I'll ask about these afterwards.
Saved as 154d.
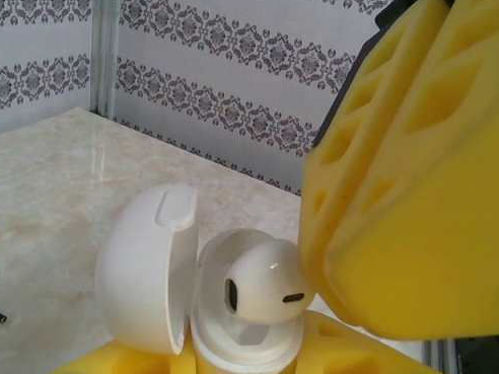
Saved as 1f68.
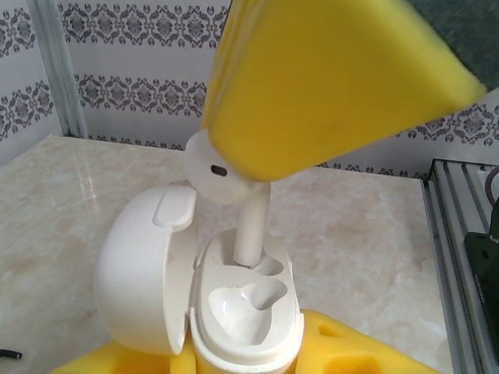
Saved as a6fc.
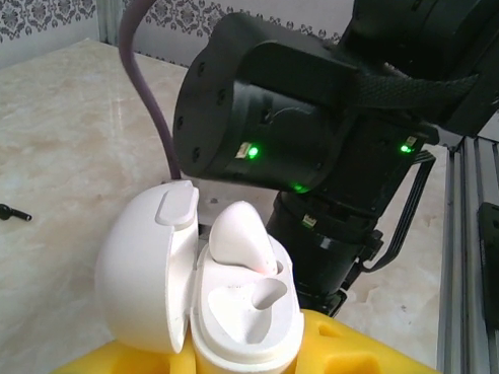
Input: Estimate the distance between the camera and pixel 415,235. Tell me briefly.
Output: The camera sees pixel 415,235 at a depth of 0.452m.
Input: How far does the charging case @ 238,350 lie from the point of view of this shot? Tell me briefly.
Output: The charging case @ 238,350 sits 0.066m from the camera.
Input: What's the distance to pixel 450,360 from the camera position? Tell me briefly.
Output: The z-distance from the camera to pixel 450,360 is 0.333m.
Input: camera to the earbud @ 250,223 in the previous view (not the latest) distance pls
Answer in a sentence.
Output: From the lens, the earbud @ 250,223 in the previous view (not the latest) is about 0.088m away.
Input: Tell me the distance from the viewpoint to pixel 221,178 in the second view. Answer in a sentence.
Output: The camera is separated from pixel 221,178 in the second view by 0.079m.
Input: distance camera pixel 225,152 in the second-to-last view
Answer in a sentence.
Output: Pixel 225,152 in the second-to-last view has a depth from the camera of 0.072m.
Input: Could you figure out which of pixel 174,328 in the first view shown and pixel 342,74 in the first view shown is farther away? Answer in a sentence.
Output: Of pixel 174,328 in the first view shown and pixel 342,74 in the first view shown, the one sitting further away is pixel 342,74 in the first view shown.
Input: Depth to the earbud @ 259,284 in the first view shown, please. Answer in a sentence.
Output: Looking through the camera, the earbud @ 259,284 in the first view shown is about 0.067m away.
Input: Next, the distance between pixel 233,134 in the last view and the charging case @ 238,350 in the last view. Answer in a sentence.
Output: Taking depth into account, pixel 233,134 in the last view and the charging case @ 238,350 in the last view are 0.097m apart.
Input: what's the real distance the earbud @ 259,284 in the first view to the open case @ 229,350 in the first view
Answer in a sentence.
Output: The estimated distance from the open case @ 229,350 in the first view to the earbud @ 259,284 in the first view is 0.012m.
